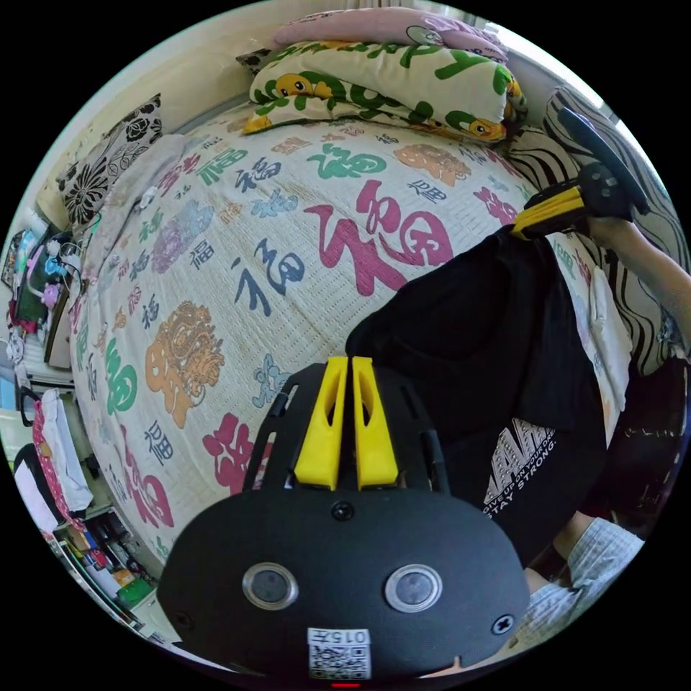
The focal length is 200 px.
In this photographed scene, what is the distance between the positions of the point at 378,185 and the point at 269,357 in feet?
1.220

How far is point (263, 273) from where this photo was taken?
28.2 centimetres

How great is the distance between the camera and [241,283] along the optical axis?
0.281 meters

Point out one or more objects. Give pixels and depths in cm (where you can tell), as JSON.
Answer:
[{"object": "black short sleeve", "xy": [497, 337]}, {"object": "bed", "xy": [237, 237], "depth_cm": 29.4}]

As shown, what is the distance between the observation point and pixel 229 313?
0.276 meters

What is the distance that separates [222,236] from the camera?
0.297 metres

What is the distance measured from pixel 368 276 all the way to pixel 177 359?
34.1 cm

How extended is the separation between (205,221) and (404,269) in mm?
413

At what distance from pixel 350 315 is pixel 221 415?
238mm

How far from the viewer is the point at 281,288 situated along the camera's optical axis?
27.7 centimetres

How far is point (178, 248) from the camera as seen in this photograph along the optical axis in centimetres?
30.2

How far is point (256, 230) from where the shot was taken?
29.4 cm

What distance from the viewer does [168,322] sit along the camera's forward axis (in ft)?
0.923

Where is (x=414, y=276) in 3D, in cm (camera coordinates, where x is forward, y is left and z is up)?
(27.8, -10.0, 11.3)

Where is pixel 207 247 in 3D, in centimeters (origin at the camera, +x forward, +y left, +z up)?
(29.6, 26.4, 19.8)
